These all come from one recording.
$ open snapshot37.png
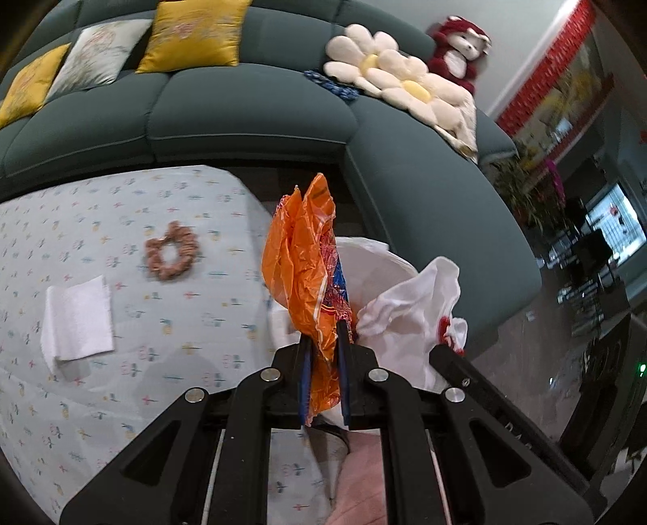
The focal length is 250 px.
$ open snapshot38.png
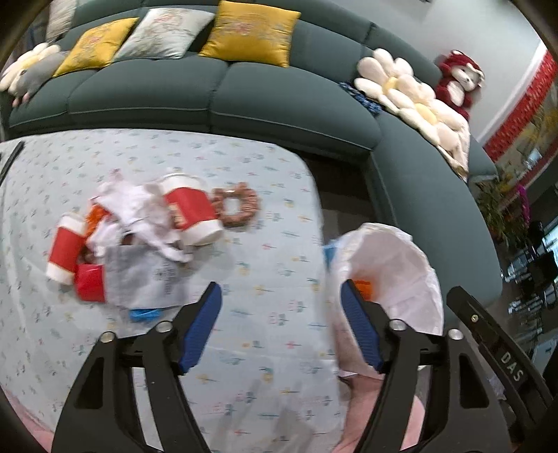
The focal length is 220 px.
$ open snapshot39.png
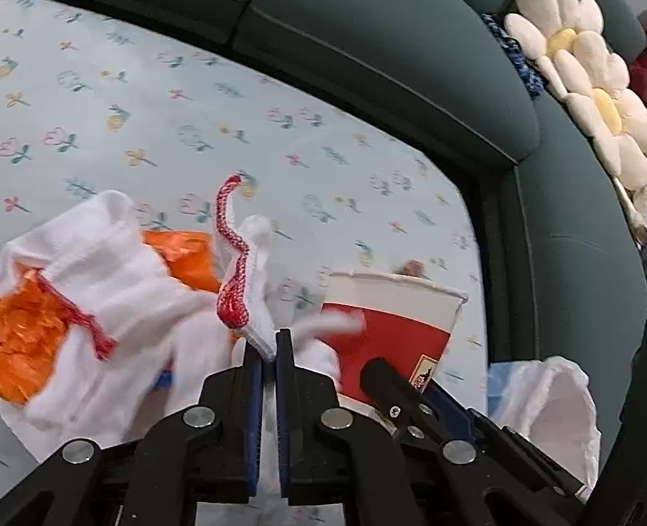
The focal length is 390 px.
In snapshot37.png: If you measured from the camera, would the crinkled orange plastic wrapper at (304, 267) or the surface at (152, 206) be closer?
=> crinkled orange plastic wrapper at (304, 267)
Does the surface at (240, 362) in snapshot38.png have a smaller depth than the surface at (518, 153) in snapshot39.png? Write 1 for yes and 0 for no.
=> 1
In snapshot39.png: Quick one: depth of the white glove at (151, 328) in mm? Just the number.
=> 152
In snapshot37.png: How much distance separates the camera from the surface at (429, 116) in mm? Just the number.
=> 937
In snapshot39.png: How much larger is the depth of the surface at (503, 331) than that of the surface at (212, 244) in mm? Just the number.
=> 564
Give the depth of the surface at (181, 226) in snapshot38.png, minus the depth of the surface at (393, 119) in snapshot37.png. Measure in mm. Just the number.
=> -629
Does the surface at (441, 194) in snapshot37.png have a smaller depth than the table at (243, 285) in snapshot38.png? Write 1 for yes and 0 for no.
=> 0
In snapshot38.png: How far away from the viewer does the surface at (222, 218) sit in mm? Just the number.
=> 286
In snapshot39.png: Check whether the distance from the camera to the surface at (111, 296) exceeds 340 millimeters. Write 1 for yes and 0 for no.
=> 0
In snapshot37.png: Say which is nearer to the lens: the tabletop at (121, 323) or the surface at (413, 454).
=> surface at (413, 454)
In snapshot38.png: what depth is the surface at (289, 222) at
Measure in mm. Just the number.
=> 328
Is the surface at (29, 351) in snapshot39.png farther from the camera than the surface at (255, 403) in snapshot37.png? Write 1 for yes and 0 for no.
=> 1
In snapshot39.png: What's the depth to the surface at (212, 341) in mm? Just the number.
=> 171
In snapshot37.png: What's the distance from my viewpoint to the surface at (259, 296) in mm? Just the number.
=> 287
